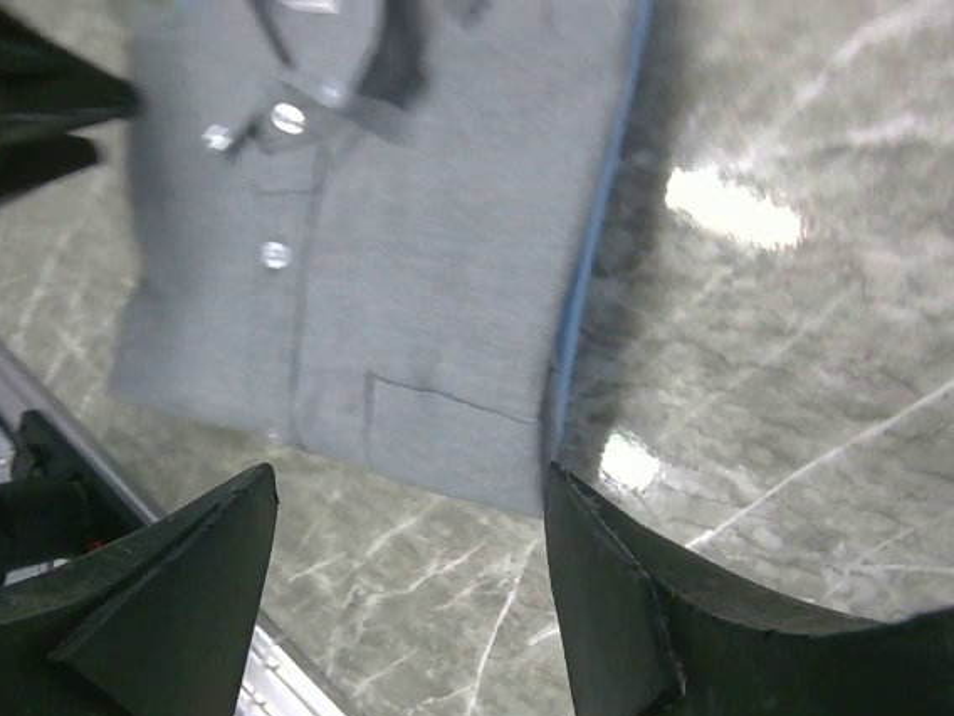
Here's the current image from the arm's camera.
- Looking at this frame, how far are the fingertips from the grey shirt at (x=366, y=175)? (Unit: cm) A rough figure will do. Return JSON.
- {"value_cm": 17}
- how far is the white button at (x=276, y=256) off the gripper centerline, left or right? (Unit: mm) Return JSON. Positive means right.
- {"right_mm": -67}
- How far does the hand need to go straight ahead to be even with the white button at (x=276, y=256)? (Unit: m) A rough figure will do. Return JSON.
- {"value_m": 0.16}
